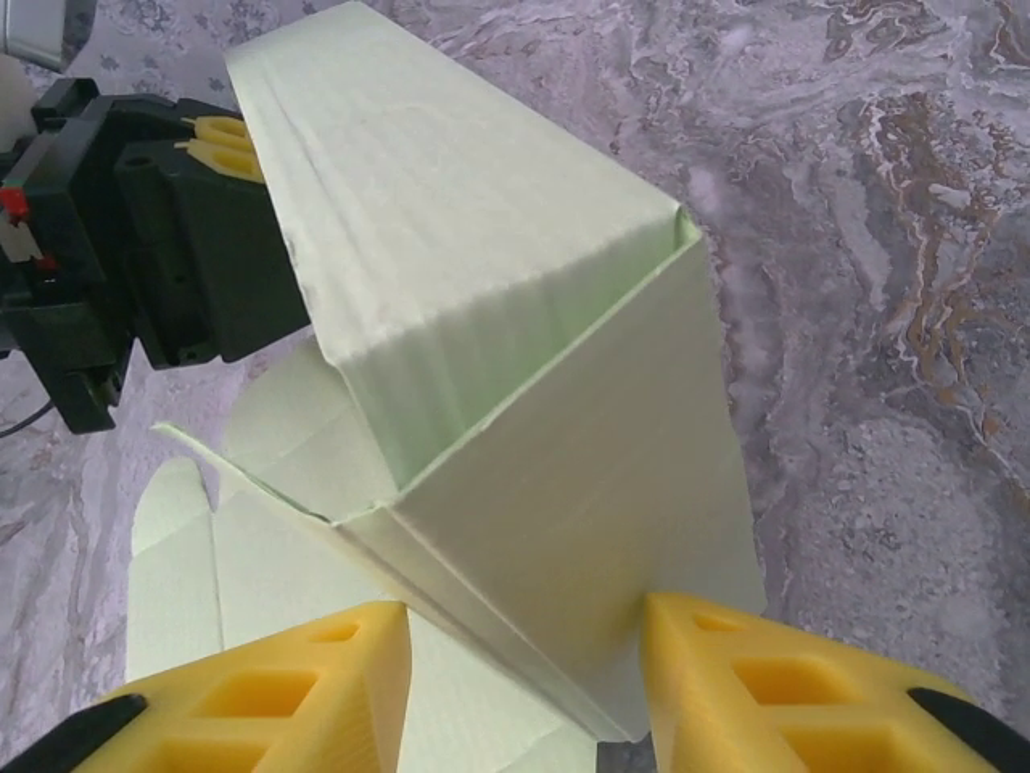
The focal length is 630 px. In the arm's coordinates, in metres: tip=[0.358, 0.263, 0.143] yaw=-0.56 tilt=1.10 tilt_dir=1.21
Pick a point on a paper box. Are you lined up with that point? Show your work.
Paper box: pixel (506, 290)
Going straight down, the gripper lands at: (524, 625)
Offset right in the image ≈ 0.017 m (measured in the arm's xy plane; from this camera angle, the point appears left of the landing spot)
Offset up in the image ≈ 0.020 m
Image right, in the arm's axes = (cos(yaw), sin(yaw)) = (cos(-0.56), sin(-0.56)) = (0.847, -0.531)
Image up, in the arm's axes = (-sin(yaw), cos(yaw)) = (0.531, 0.847)
Move = offset right × image right + offset up × image up = 0.017 × (0.847, -0.531) + 0.020 × (0.531, 0.847) = (0.025, 0.008) m
Goal = tip + move = (0.358, 0.263) + (0.025, 0.008) = (0.383, 0.271) m
Length of the move = √(0.025² + 0.008²) = 0.026 m
Lined up (within 0.02 m)? 0.026 ≥ 0.02, so no
